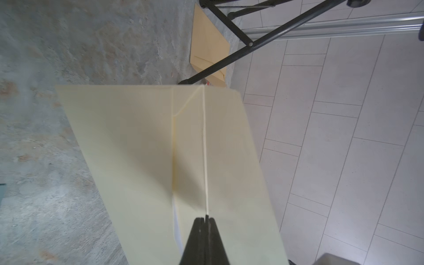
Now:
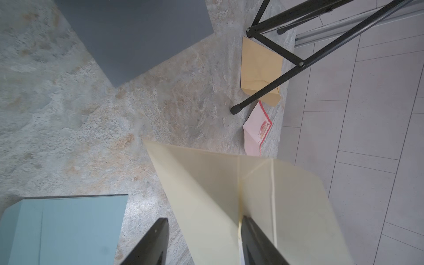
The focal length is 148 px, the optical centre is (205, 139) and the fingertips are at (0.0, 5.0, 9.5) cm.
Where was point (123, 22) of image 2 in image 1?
out of view
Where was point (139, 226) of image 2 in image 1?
[34, 231]
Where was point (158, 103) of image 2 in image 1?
[69, 44]
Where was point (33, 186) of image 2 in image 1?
out of view
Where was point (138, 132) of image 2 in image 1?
[27, 82]
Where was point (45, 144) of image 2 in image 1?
out of view
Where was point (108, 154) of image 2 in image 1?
out of view
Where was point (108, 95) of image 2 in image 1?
out of view
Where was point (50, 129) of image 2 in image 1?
out of view
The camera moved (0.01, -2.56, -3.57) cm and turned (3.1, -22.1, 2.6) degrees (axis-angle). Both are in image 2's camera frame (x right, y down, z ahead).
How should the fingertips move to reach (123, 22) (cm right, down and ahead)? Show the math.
Same point in image 1: out of view, so can't triangulate
Depth ≈ 19.6 cm
Right of the camera ≈ -10.8 cm
Down from the camera ≈ -14.6 cm
Offset = (right, down, depth) − fingertips = (-10.8, -14.6, 19.6) − (0.0, 5.0, 9.5) = (-10.8, -19.6, 10.1) cm
If I closed now, would that point be between the fingertips? no
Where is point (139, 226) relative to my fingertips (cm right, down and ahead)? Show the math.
Same point in image 1: (34, 231)
Lens distortion: small
With the camera's turn undone = (34, 231) rotated by (-3.1, 22.1, -2.6) degrees = (130, 221)
Disparity in x = 130 − 139 = -9 px, too small to triangulate
Depth ≈ 25.5 cm
Right of the camera ≈ -11.3 cm
Down from the camera ≈ 14.0 cm
Offset = (right, down, depth) − fingertips = (-11.3, 14.0, 25.5) − (0.0, 5.0, 9.5) = (-11.3, 9.0, 16.0) cm
If I closed now, would that point be between the fingertips? no
